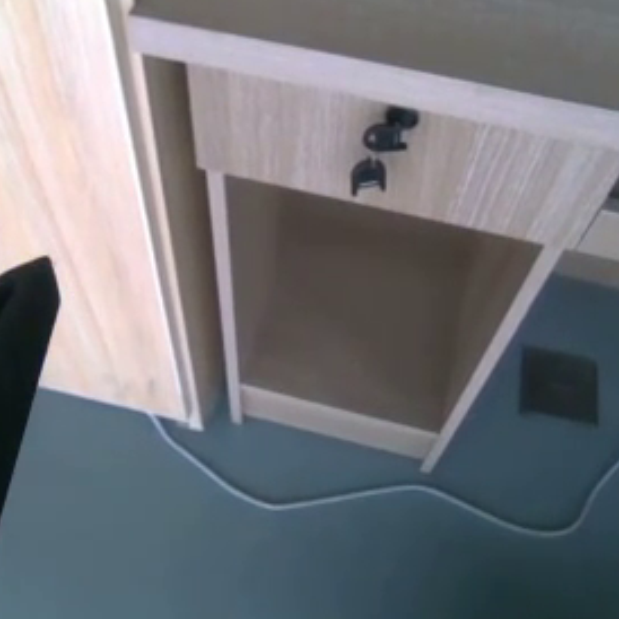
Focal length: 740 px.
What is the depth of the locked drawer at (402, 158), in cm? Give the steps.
Real size ~ 28.6 cm
Opposite edges: (192, 112), (600, 203)
Size in the image = sqrt((600 - 192)**2 + (203 - 112)**2) = 418 px
Distance from the camera = focal length * real size / size in the image = 740 * 28.6 / 418 = 50.6 cm
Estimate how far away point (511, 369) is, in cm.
113.0
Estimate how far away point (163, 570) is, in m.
0.977
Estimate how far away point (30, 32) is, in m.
0.464
